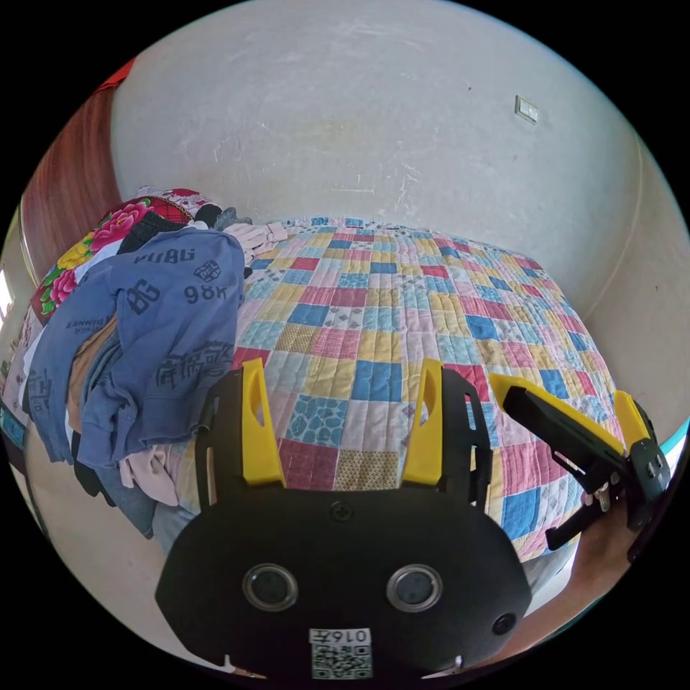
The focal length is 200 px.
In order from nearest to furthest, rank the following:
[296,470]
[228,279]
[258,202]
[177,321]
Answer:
[296,470]
[177,321]
[228,279]
[258,202]

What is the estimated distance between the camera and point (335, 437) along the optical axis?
24.2cm

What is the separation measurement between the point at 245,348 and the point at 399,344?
273mm

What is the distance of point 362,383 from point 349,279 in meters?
0.288

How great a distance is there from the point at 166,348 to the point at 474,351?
53.0cm

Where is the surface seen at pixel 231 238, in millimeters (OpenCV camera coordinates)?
(-327, -315, 460)

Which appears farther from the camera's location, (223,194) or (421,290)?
(223,194)

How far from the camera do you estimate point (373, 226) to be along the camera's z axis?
27.82 inches

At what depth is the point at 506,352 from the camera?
320 millimetres

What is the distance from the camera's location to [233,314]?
376mm

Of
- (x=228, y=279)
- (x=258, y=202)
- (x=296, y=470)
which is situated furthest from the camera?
(x=258, y=202)

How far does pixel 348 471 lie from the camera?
8.39 inches

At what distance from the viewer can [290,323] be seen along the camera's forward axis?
1.234 ft

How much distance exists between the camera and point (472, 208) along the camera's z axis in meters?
0.582

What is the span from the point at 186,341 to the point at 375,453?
13.66 inches

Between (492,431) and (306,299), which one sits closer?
(492,431)

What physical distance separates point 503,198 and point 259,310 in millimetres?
947

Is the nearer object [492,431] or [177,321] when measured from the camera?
[492,431]

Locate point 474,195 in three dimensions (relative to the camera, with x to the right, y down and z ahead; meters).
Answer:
(0.477, -0.590, 0.537)

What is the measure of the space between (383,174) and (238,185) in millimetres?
589

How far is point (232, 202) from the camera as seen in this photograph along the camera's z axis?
0.660 m

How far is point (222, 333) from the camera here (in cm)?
33.8

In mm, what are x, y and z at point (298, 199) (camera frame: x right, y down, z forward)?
(-201, -612, 667)
